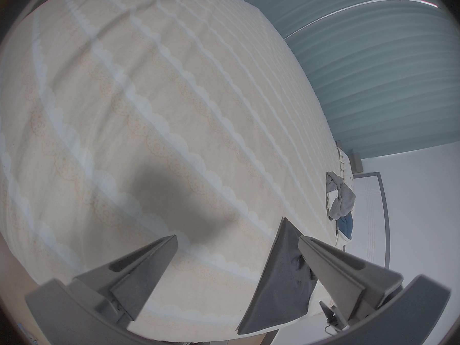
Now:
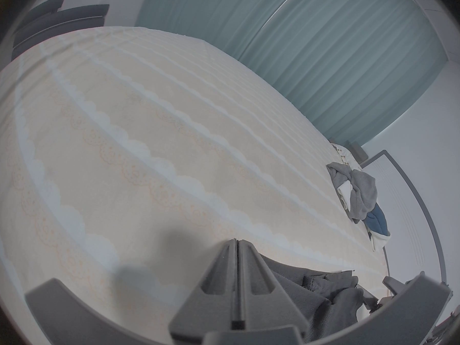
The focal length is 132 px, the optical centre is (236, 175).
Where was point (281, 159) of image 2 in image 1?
[305, 170]
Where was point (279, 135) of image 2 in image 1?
[307, 148]
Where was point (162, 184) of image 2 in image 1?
[269, 187]
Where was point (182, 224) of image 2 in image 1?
[274, 205]
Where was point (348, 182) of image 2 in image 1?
[336, 191]
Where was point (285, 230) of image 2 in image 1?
[298, 212]
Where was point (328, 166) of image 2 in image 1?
[327, 173]
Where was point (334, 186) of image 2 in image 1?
[326, 189]
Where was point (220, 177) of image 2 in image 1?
[284, 183]
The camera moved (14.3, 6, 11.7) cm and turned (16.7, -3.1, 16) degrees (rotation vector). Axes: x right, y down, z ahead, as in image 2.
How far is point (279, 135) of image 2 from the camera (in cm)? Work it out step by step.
In image 1: (307, 148)
Lens distortion: too large to triangulate
Estimated depth ≈ 30.3 cm
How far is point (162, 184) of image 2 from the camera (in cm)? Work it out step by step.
In image 1: (269, 187)
Lens distortion: too large to triangulate
Estimated depth ≈ 9.8 cm
